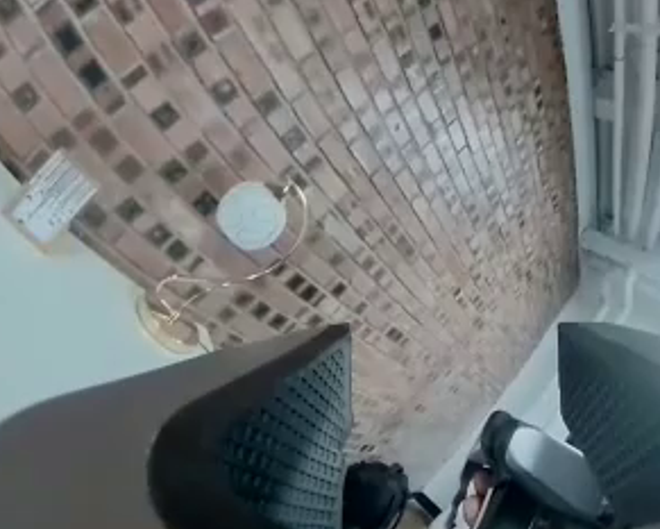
The spot at (488, 89) — depth, in m? A rough figure will do.

1.0 metres

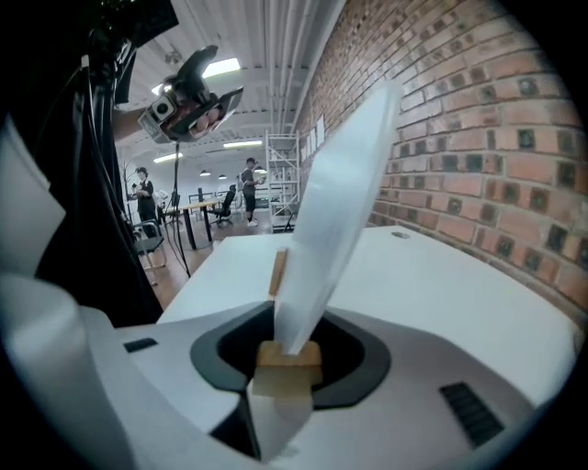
The spot at (231, 176) — depth, in m? A rough figure will do.

4.1 metres

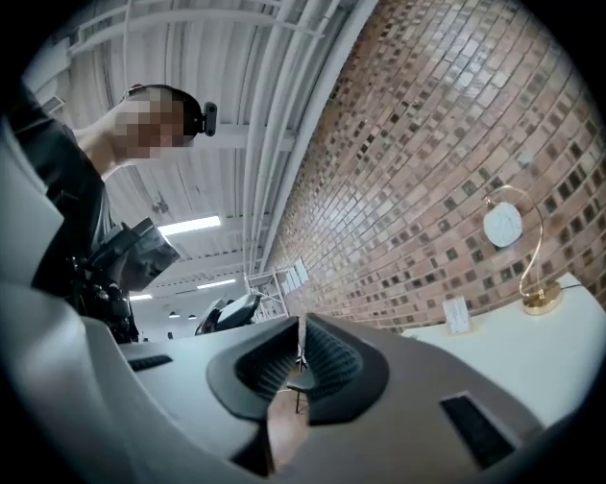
The spot at (351, 140) — depth, in m? A rough figure will do.

0.8 metres

